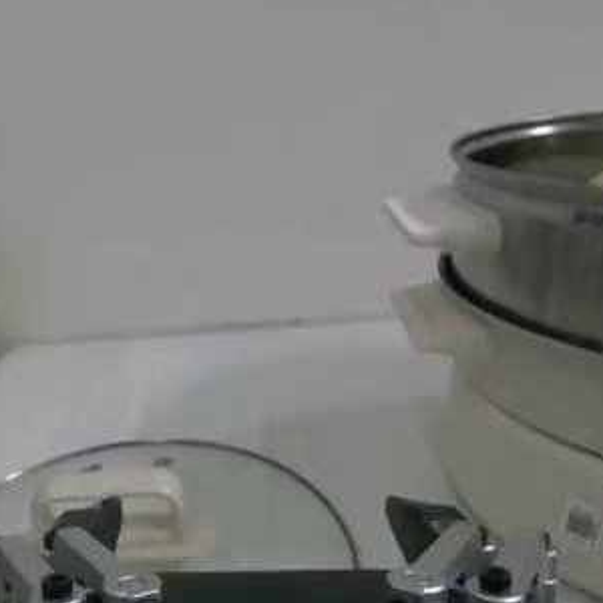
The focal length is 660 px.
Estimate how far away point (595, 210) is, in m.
0.273
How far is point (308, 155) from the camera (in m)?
0.647
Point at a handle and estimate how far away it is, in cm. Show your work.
Pixel: (441, 220)
Edge pixels: (392, 219), (499, 219)
Span in the image = 499 - 392 = 107 px
Physical span ≈ 5.5 cm
Depth = focal length · physical span / span in the image = 660 · 5.5 / 107 = 33.9 cm
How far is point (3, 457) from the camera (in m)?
0.529
